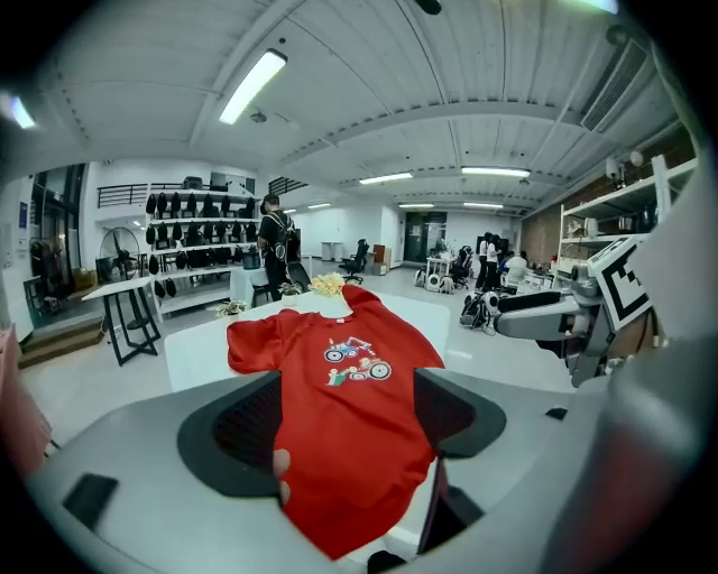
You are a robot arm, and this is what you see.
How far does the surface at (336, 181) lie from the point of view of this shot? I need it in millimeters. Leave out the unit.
4386
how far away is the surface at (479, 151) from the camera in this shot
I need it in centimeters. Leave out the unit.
215.3
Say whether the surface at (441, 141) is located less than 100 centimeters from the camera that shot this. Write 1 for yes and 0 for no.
0
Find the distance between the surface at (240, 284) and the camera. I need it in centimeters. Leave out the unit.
209.1
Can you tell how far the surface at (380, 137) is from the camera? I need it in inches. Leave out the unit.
90.7
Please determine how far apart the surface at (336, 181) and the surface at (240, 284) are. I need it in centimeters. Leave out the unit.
393.1
